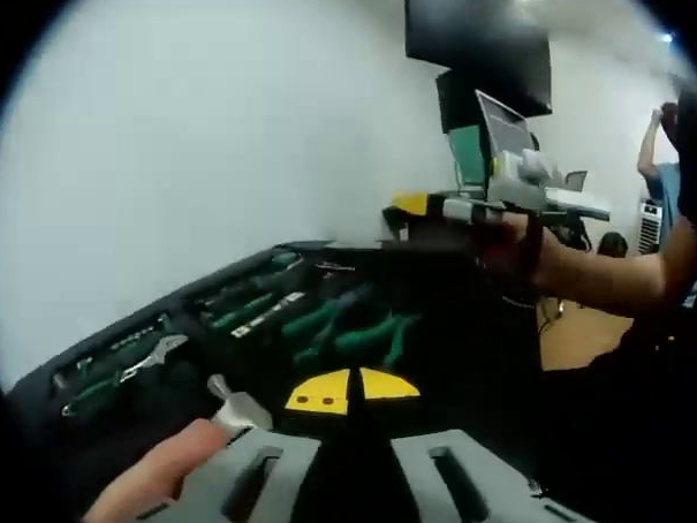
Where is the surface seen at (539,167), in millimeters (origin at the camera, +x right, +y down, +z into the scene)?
(200, -100, 183)

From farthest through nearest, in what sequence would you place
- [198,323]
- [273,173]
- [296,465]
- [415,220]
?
1. [415,220]
2. [273,173]
3. [198,323]
4. [296,465]

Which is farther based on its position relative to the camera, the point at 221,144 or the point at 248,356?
the point at 221,144

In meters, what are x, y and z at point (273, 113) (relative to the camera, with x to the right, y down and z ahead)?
(-0.259, -0.499, 0.687)

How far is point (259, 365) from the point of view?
0.171m

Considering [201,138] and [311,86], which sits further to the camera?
[311,86]

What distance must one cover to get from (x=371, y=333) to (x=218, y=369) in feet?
0.439

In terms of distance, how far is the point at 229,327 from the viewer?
0.774ft

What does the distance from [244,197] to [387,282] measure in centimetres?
55.9

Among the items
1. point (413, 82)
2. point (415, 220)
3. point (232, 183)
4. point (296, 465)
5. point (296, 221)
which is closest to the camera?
point (296, 465)

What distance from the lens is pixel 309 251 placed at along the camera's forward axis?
0.482m

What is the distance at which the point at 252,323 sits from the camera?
0.241 metres

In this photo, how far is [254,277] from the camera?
0.390m

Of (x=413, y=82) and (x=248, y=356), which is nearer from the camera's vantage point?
(x=248, y=356)

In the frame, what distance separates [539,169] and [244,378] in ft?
1.101

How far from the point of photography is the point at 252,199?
0.686 metres

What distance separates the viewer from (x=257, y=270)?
0.429 m

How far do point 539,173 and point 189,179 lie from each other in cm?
70.6

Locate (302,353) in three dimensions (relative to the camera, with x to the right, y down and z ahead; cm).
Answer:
(-3.7, 7.3, 18.3)

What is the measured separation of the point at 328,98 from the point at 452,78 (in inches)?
24.37

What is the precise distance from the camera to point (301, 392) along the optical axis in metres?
0.082

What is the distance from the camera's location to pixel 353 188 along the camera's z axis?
1088mm

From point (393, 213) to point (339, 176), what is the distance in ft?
1.422
